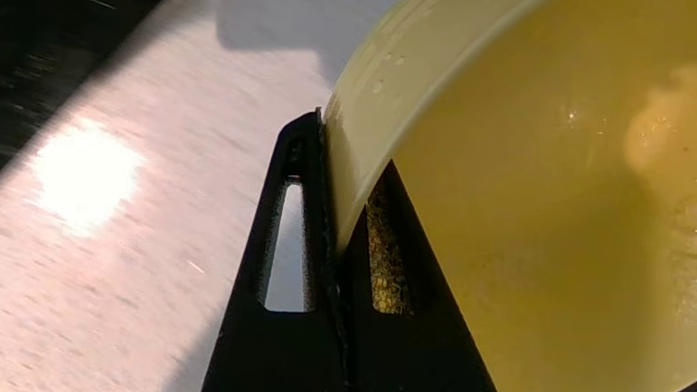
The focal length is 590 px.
Q1. How far away does the spot at pixel (8, 72) sit from the point where this was shot? I need it in millimeters. Answer in JSON.
A1. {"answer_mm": 228}

Q2. Not the pixel distance, the real one: how far is the yellow-green bowl at (588, 190) from the spot at pixel (520, 237)? I need it in millimeters. Answer in JSON.
A2. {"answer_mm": 23}

Q3. Can you tell me whether the yellow-green bowl at (588, 190) or the spot at pixel (189, 54) is closer to the camera? Answer in JSON.
A3. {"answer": "yellow-green bowl at (588, 190)"}

Q4. Give me the range from the camera to the spot at pixel (649, 237). I need it in millimeters. Answer in JSON.
A4. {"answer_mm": 172}

Q5. Which is farther out, the spot at pixel (214, 211) or the spot at pixel (429, 196)? Answer in JSON.
A5. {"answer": "spot at pixel (214, 211)"}

Q6. Compute the depth of the spot at pixel (672, 74) in camera coordinates. I need it in millimeters. Answer in JSON.
A6. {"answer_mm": 159}

Q7. How far is the spot at pixel (520, 237) from me, looking through this camera? I need it in millimeters. Answer in JSON.
A7. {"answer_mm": 180}

